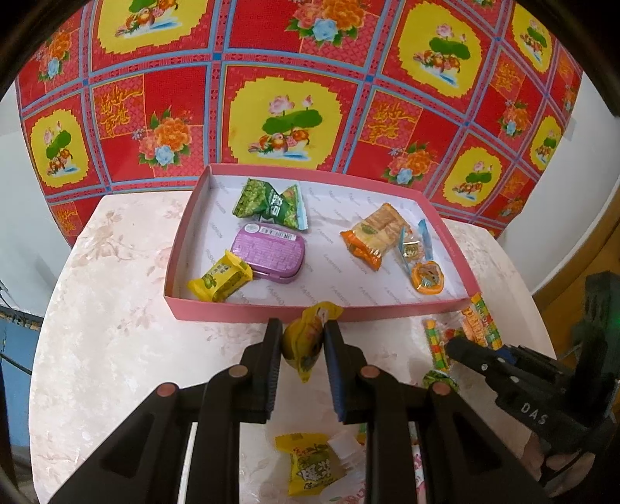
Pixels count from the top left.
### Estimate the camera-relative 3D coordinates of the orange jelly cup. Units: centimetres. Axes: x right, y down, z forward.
12.5, 1.1, 21.0

